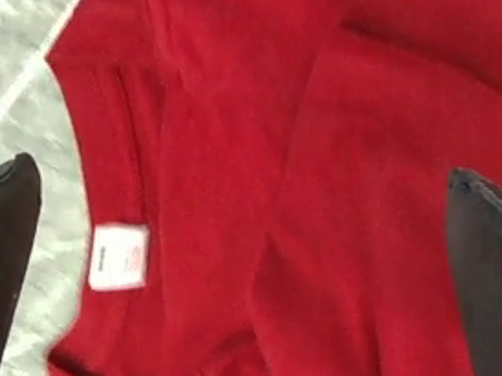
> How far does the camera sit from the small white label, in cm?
28.8 centimeters
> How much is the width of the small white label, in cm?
2.1 centimeters
